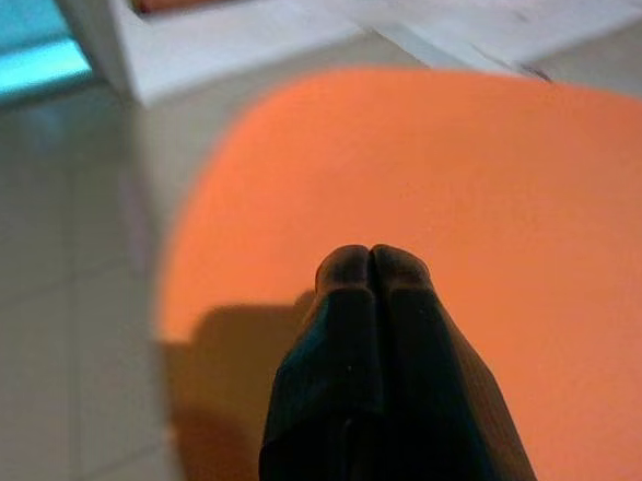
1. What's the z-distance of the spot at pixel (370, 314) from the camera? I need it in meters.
0.070 m
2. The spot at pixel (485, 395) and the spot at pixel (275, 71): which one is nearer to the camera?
the spot at pixel (485, 395)
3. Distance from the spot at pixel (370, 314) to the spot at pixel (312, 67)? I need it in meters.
0.238 m
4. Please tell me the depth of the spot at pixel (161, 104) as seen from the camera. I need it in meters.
0.263 m
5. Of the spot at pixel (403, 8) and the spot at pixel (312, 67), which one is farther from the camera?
the spot at pixel (403, 8)
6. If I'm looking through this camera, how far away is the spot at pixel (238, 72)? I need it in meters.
0.280 m
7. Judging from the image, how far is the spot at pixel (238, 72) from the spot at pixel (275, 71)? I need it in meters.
0.024 m
